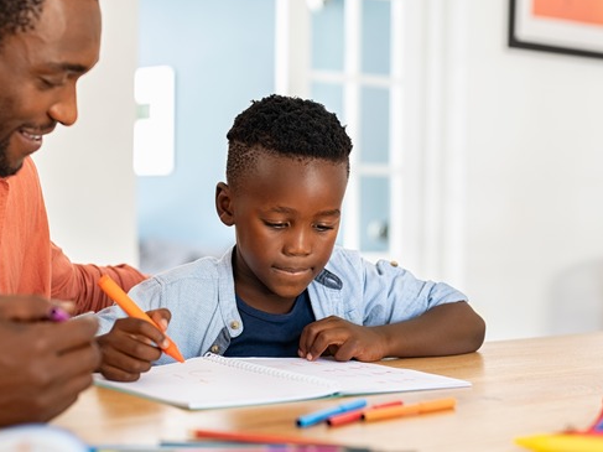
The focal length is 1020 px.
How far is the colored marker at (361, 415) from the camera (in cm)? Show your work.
Opposite edges: (326, 424), (402, 403)
Real size across the view: about 7.2 cm
Size in pixels = sqrt((402 - 326)^2 + (424 - 403)^2) = 79 px
Depth = focal length * real size / size in pixels = 1020 * 7.2 / 79 = 93.0 cm
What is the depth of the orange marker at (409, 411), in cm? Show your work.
Opposite edges: (363, 417), (456, 402)
Real size across the view: about 9.1 cm
Size in pixels = sqrt((456 - 363)^2 + (417 - 402)^2) = 94 px
Depth = focal length * real size / size in pixels = 1020 * 9.1 / 94 = 98.7 cm
